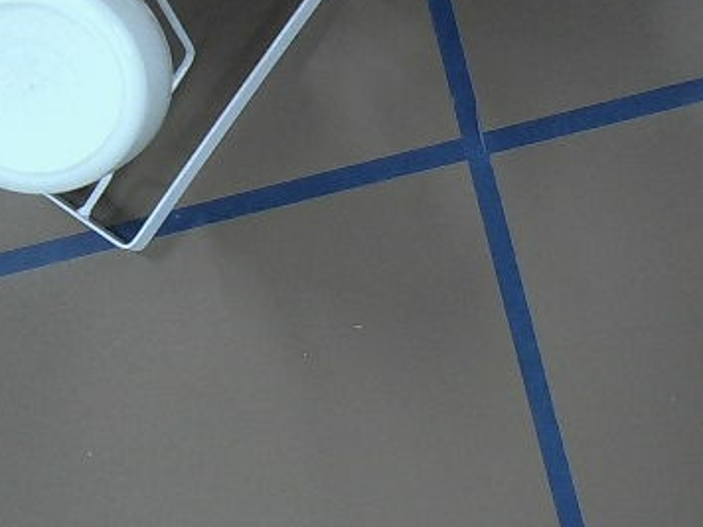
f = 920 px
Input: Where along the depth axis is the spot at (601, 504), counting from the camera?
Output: 38.0 cm.
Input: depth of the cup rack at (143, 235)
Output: 39.3 cm.
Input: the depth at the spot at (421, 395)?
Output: 38.9 cm.
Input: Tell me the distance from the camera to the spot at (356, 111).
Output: 39.8 cm.
